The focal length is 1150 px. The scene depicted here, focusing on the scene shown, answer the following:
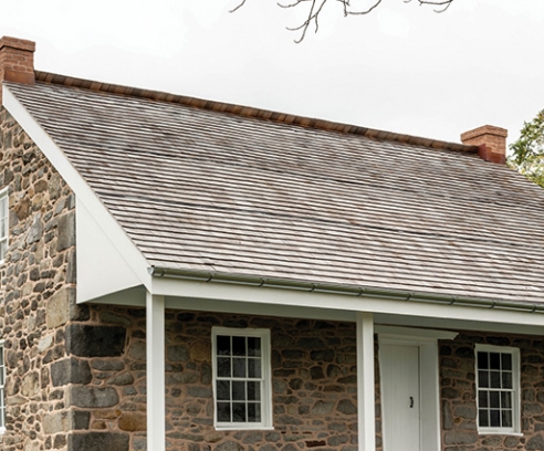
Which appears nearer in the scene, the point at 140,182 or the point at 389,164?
the point at 140,182

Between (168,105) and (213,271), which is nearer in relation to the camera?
(213,271)

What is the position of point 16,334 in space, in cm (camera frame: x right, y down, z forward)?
(-337, 144, 1535)

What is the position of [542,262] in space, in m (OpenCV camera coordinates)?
(3.86, 0.52, 16.23)

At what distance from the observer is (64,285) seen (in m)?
13.9

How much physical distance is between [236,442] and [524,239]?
18.6 ft

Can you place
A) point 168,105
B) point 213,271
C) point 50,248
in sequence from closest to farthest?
point 213,271, point 50,248, point 168,105

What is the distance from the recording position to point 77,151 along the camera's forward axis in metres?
14.2

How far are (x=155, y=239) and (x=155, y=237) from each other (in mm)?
69

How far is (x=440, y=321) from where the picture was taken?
1569cm

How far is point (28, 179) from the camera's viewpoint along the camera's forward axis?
15527mm

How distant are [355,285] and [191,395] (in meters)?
2.55

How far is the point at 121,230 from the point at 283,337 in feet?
10.7

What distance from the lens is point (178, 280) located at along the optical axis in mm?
11888

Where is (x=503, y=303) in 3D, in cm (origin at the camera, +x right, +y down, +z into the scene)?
(287, 96, 1412)

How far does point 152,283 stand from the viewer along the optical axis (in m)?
11.7

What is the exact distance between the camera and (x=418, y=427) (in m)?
16.0

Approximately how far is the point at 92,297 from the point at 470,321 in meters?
5.00

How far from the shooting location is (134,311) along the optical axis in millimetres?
13798

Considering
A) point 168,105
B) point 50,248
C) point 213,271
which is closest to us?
point 213,271

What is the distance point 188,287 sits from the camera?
12.0m

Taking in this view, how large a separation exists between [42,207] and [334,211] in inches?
148

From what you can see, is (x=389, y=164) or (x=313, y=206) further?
(x=389, y=164)
